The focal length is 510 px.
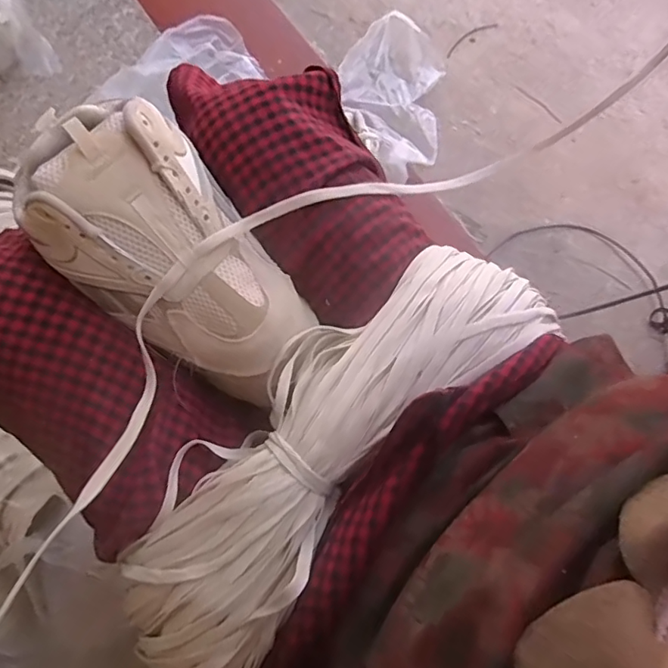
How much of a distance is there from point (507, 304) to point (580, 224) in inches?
24.19

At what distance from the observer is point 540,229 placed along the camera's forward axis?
0.87 meters

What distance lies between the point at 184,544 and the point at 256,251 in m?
0.20

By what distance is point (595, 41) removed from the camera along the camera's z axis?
104.3 centimetres

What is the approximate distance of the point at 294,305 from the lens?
1.221ft

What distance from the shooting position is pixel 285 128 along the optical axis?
1.229 feet

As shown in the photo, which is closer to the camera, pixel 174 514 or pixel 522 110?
pixel 174 514

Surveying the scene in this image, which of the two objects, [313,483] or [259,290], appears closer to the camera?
[313,483]

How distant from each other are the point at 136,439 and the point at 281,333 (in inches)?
4.67

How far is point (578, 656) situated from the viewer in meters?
0.16

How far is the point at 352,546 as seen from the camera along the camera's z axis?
0.956 ft

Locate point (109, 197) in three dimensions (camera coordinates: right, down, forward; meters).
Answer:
(-0.139, -0.084, 0.318)

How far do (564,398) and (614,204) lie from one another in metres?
0.72

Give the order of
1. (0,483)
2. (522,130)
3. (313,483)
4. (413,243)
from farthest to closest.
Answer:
(522,130), (0,483), (413,243), (313,483)

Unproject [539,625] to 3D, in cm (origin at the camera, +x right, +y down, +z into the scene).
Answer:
(7.2, 10.3, 18.0)

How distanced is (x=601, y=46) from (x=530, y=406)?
101.6 cm

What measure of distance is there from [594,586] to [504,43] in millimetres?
1103

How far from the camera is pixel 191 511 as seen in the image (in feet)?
1.04

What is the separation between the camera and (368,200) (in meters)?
0.38

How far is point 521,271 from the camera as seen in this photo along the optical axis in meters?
0.85

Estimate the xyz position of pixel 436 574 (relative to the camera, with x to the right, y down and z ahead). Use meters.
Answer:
(0.049, 0.114, 0.241)

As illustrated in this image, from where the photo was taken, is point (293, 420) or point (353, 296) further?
point (353, 296)

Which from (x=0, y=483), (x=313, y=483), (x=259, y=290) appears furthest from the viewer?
(x=0, y=483)
